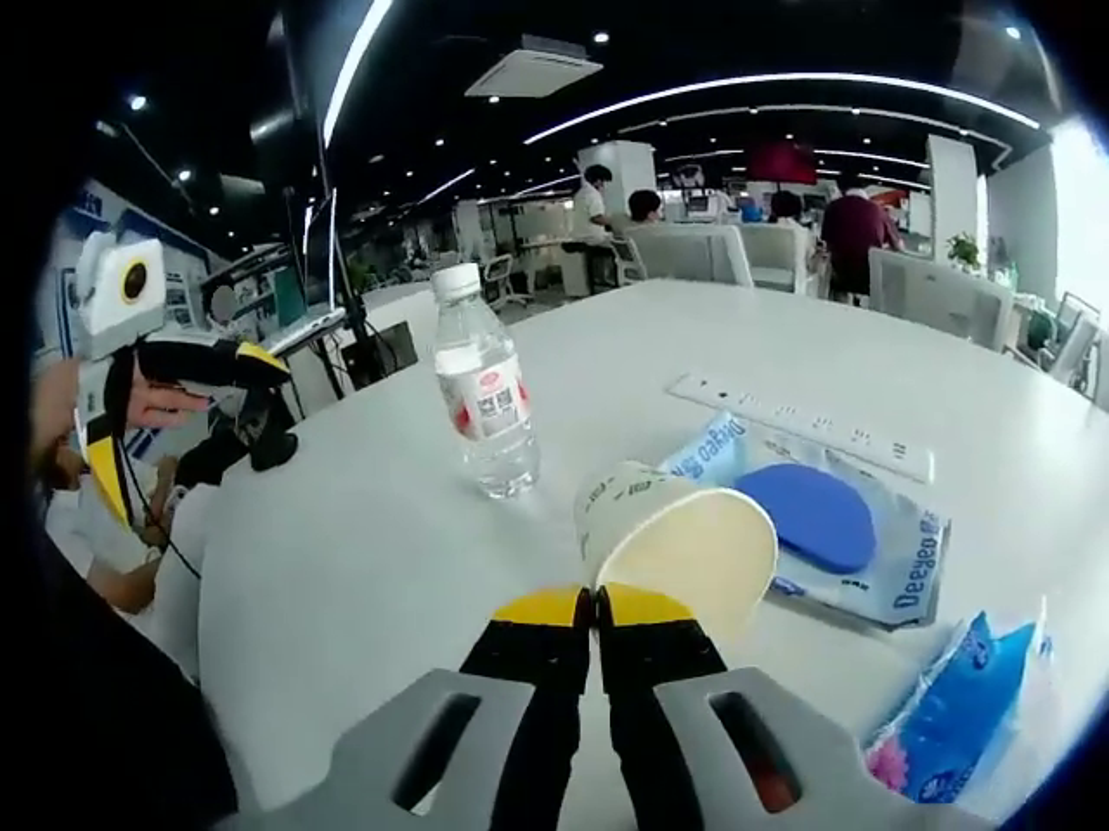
If the camera moved only as far as the bottle near (482, 388) is away, would it still fall short of the paper cup?
Answer:
no
From the camera's viewpoint, would 'go left of the blue-and-white packet near (879, 601)' be a good hint for finding the paper cup?
Answer:
yes
Sweeping your gaze from the left side of the picture, which of the blue-and-white packet near (879, 601) or the paper cup would you notice earlier?
Answer:
the paper cup
If the robot collected items in top-down order as shown in the photo, which of the paper cup or the bottle near (482, 388) would be collected later?
Answer:
the paper cup
Suppose the bottle near (482, 388) and the paper cup were aligned directly in front of the lens, one behind the other. Which would hide the other, the paper cup or the bottle near (482, 388)?
Answer:
the paper cup
